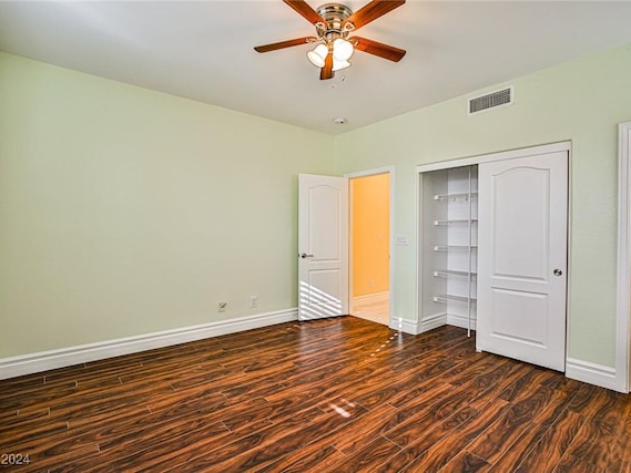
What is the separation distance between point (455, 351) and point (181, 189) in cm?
358

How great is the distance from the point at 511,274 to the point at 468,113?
5.92 ft

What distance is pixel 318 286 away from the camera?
197 inches

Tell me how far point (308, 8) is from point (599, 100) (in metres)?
2.58

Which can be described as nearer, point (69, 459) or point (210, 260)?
point (69, 459)

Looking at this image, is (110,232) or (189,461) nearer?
(189,461)

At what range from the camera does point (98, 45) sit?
9.35 feet

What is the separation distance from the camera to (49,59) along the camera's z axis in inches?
122

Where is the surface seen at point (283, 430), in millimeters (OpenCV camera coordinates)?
(-212, 1289, 2255)

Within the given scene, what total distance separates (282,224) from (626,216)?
368cm

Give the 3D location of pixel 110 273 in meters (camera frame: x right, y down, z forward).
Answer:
(-2.11, 0.38, 3.53)

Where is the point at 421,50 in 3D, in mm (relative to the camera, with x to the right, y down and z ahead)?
(893, -1561, 2819)

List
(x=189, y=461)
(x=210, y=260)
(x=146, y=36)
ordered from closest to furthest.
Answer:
1. (x=189, y=461)
2. (x=146, y=36)
3. (x=210, y=260)

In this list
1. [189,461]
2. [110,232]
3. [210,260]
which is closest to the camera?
[189,461]

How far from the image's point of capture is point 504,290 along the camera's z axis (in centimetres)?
348

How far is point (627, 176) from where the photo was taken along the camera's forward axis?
104 inches

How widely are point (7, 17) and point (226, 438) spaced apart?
3332mm

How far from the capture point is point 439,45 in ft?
9.02

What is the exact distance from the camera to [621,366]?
271cm

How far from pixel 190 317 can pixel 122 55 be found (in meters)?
2.76

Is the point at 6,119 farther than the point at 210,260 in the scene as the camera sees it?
No

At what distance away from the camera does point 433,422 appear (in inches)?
91.1

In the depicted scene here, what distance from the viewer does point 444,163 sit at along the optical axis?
3.98m
